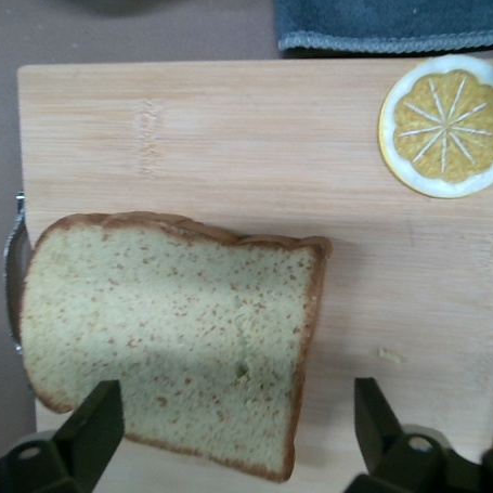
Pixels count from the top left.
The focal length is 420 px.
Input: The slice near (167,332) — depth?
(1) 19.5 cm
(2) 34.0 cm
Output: (1)
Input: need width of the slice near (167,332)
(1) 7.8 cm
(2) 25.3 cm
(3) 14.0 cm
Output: (3)
